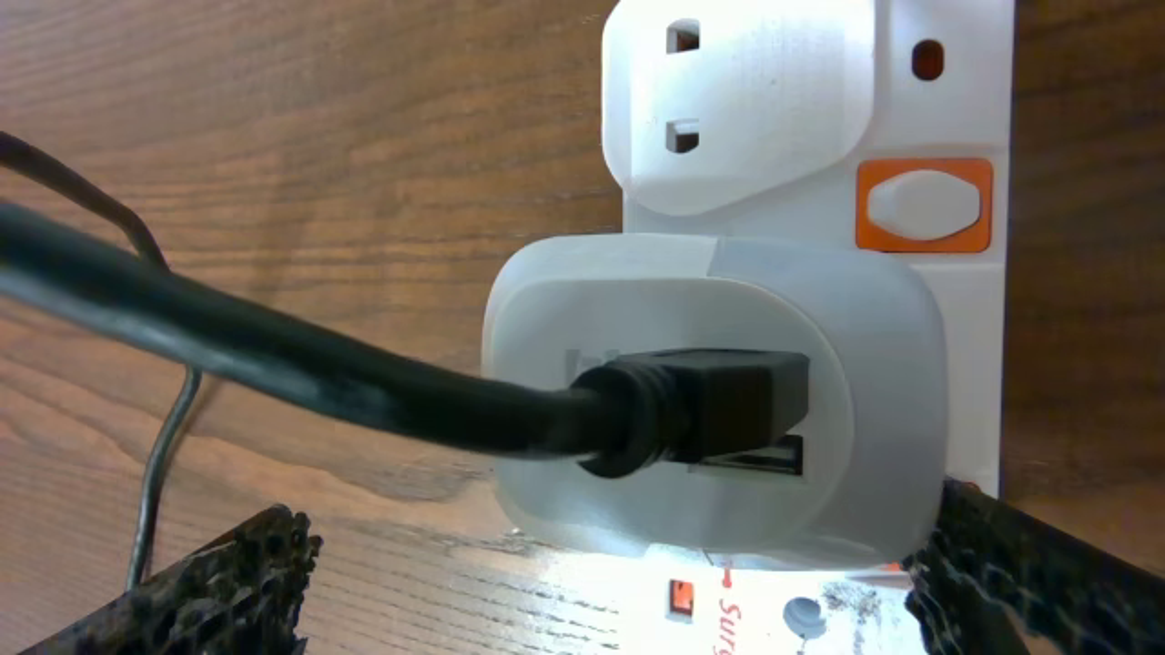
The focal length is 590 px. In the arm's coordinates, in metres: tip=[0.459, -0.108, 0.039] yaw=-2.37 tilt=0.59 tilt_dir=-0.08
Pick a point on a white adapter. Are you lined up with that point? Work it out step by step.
White adapter: at (807, 117)
Where the gripper would land: (575, 541)
Error right in the image: about 0.034 m
Error up in the image: about 0.070 m
Image right, in the arm's axes = (cos(yaw), sin(yaw)) = (cos(-2.37), sin(-2.37)) = (-0.717, -0.697)
Image up, in the arm's axes = (-sin(yaw), cos(yaw)) = (0.697, -0.717)
Move = error right * image right + error up * image up = 0.034 * (-0.717, -0.697) + 0.070 * (0.697, -0.717) = (0.024, -0.074) m
Goal = tip + move = (0.459, -0.108) + (0.024, -0.074) = (0.483, -0.182) m
Distance to move = sqrt(0.024^2 + (-0.074)^2) = 0.078 m
Lined up (within 0.02 m)? 0.078 >= 0.02, so no
